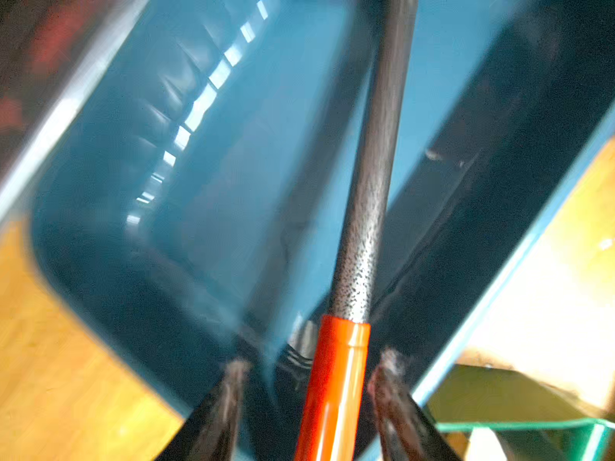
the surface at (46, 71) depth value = 0.223 meters
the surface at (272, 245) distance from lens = 0.209 meters
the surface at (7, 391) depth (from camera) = 0.229 meters
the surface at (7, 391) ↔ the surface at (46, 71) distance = 0.277 meters
